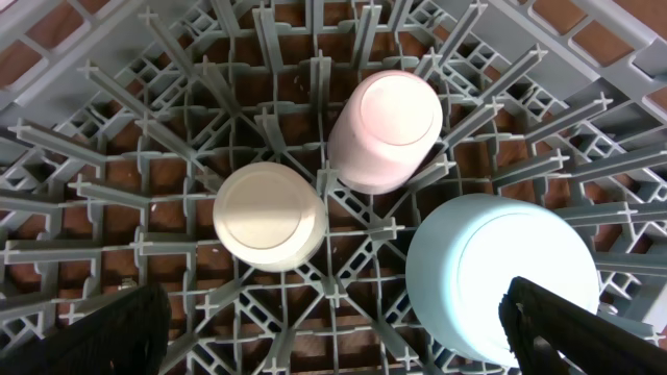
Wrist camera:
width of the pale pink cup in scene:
0.058 meters
